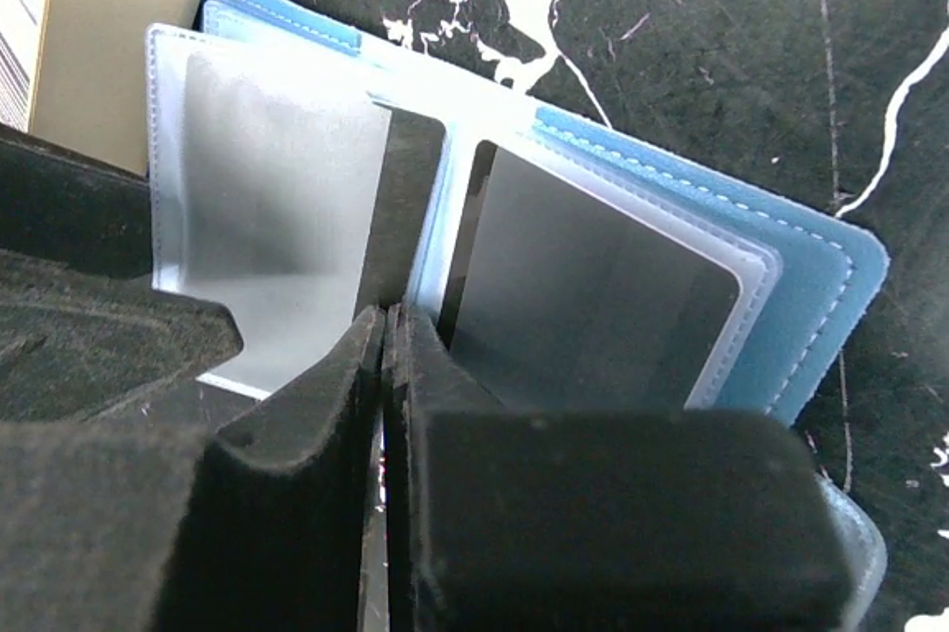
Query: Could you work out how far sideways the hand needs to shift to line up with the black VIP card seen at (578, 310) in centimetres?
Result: right: 3.6
